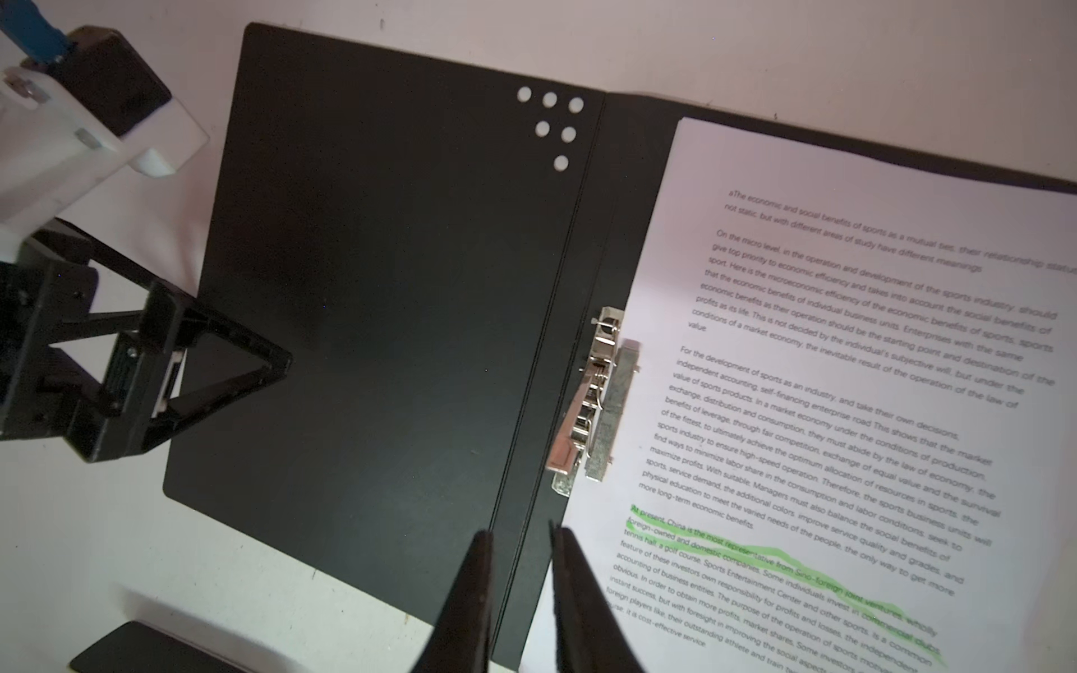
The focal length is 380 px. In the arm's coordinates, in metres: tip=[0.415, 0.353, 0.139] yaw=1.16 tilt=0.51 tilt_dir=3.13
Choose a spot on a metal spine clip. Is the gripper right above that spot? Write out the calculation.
Metal spine clip: at (594, 408)
Where the gripper would land: (560, 429)
Error right in the picture ~ 0.019 m
Error up in the picture ~ 0.012 m
Picture right, in the arm's axes = (cos(yaw), sin(yaw)) = (cos(1.16), sin(1.16)) = (0.399, 0.917)
Picture up, in the arm's axes = (-sin(yaw), cos(yaw)) = (-0.917, 0.399)
Move = error right * picture right + error up * picture up = 0.019 * (0.399, 0.917) + 0.012 * (-0.917, 0.399) = (-0.003, 0.022) m
New position = tip + move = (0.415, 0.353) + (-0.003, 0.022) = (0.412, 0.375) m
Length of the move = sqrt((-0.003)**2 + 0.022**2) = 0.022 m
Lined up (within 0.02 m)? 0.022 >= 0.02, so no
